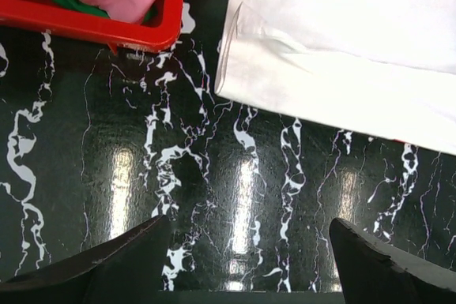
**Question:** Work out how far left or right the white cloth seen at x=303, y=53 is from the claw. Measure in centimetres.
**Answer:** 5.0 cm to the right

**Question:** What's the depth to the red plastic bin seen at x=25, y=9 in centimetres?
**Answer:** Approximately 21.6 cm

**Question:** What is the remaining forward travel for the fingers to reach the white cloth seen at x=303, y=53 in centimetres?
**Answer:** Approximately 21.9 cm

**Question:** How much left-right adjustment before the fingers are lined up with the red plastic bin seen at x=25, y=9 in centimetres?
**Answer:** 16.1 cm to the left

